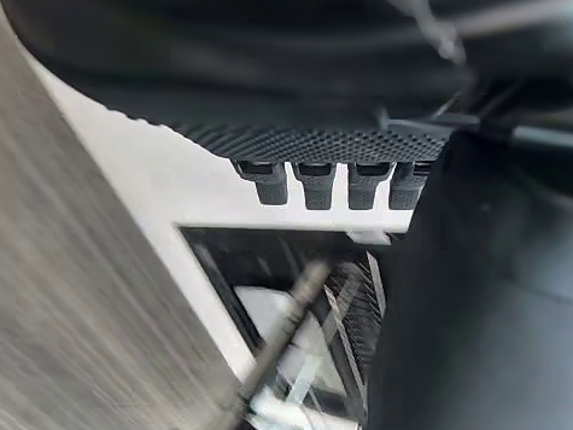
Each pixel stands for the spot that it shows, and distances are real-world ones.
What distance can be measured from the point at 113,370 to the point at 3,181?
41.2cm

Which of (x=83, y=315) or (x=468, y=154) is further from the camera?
(x=83, y=315)

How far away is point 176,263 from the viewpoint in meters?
0.873

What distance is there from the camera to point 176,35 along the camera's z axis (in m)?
0.048

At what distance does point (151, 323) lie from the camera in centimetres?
86.5

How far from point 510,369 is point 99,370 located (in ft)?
2.870

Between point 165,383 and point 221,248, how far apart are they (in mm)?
405

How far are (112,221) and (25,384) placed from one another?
324 mm

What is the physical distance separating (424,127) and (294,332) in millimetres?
425

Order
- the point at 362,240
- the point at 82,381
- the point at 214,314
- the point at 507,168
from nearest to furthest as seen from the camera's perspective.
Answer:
1. the point at 507,168
2. the point at 362,240
3. the point at 82,381
4. the point at 214,314

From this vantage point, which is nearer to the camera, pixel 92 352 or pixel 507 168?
pixel 507 168

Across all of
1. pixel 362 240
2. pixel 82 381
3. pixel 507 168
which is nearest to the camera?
pixel 507 168

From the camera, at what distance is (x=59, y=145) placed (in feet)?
2.357

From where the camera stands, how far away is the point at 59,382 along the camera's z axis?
697 millimetres

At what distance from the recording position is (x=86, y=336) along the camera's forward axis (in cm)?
74.2

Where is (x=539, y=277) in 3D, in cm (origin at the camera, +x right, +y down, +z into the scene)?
(3.1, 0.8, 4.0)

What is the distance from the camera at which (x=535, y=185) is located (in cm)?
4.1

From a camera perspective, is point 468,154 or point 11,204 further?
point 11,204

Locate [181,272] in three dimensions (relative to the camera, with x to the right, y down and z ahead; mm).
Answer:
(-248, 139, 888)

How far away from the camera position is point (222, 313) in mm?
917

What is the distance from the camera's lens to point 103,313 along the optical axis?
0.773m

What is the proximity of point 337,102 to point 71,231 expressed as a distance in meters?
0.789

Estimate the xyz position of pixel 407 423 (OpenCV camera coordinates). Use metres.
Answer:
(0.020, 0.036, 0.056)
